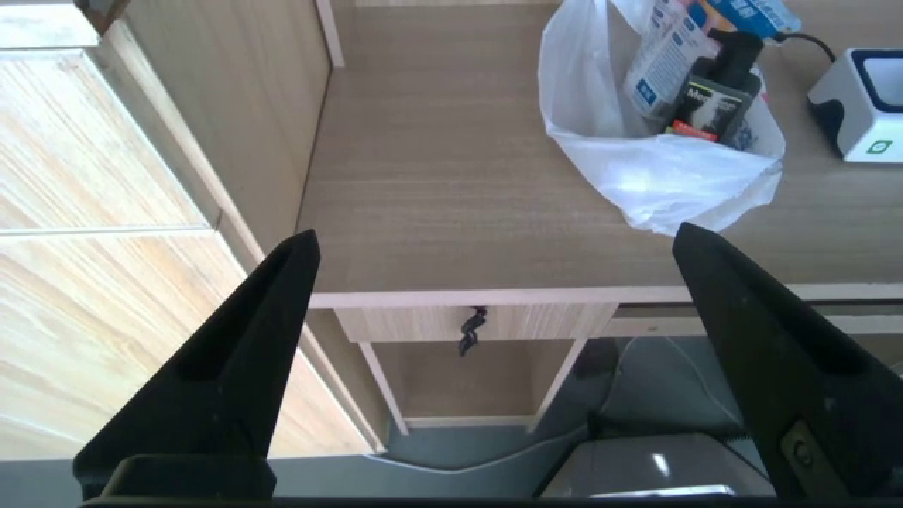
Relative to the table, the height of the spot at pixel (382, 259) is 0.0cm.
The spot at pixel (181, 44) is 20.5cm above the table.
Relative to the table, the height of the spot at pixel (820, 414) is 27.8cm.
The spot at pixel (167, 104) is 19.4cm above the table.
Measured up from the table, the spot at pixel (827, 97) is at 2.9cm.
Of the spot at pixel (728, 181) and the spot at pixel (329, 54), the spot at pixel (329, 54) is lower.
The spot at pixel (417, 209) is 0.0cm above the table.
